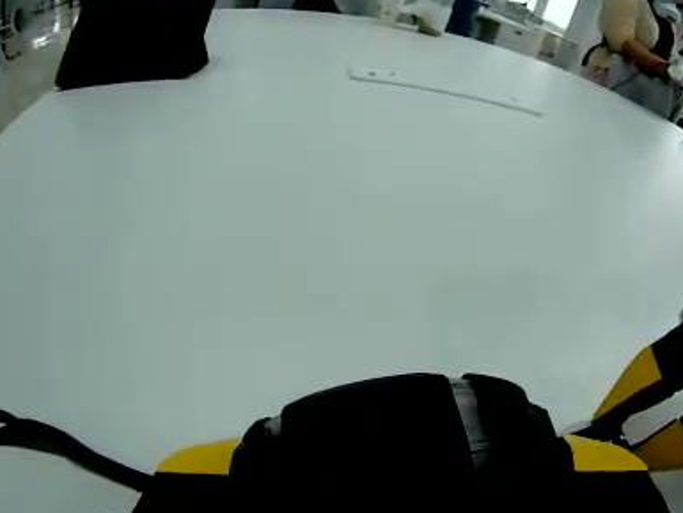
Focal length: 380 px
Q: The black round tape measure case at x=394, y=497 is how far from the camera?
a: 6.1 cm
b: 9.8 cm
A: a
Q: Looking at this photo, what's the depth of the surface at x=346, y=370?
a: 56.4 cm
b: 37.6 cm
c: 25.0 cm
d: 16.7 cm
A: d
Q: please estimate depth for the surface at x=600, y=267
a: 85.6 cm
b: 45.8 cm
c: 24.5 cm
d: 160.3 cm
A: c
Q: What is the Euclidean distance between the black round tape measure case at x=394, y=497 and the surface at x=600, y=267?
a: 16.8 cm
b: 27.0 cm
A: b
Q: Distance of the surface at x=247, y=121 from the lens?
a: 32.7 cm
b: 15.9 cm
A: a
Q: How far does the camera sit from the surface at x=185, y=318?
a: 17.5 cm
b: 8.9 cm
A: a
Q: Which one is more in the foreground, the surface at x=671, y=304 or the surface at x=682, y=512?
a: the surface at x=682, y=512
b: the surface at x=671, y=304
A: a
Q: Using depth, how far is the surface at x=682, y=512 from the surface at x=671, y=304?
a: 18.7 cm
b: 10.6 cm
c: 33.1 cm
d: 6.0 cm
A: a
